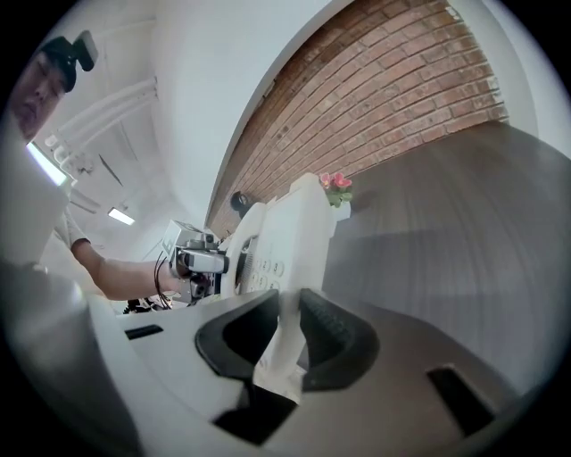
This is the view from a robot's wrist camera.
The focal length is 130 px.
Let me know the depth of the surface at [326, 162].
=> 72.7cm
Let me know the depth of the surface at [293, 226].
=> 12.8cm
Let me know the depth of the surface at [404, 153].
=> 45.7cm
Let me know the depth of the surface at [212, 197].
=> 181.7cm
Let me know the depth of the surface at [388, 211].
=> 31.3cm
